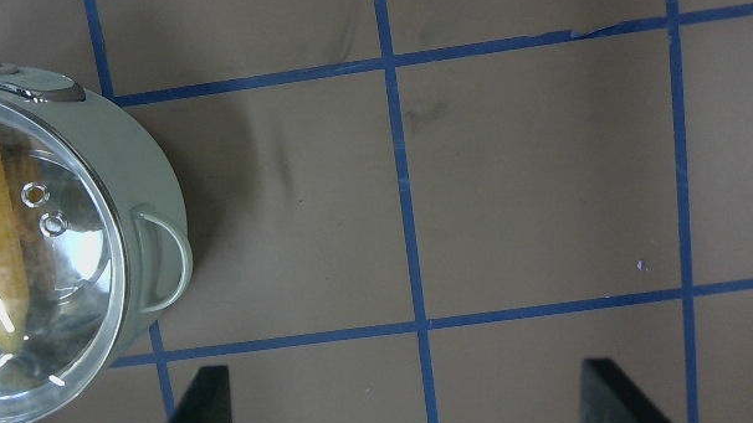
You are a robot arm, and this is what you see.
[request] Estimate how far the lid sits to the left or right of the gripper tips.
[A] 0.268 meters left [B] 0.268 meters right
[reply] [A] 0.268 meters left
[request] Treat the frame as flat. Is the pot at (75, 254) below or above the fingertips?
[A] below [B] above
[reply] [B] above
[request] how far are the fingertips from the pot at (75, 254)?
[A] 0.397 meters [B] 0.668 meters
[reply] [A] 0.397 meters
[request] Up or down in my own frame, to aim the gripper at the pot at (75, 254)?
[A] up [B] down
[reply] [B] down
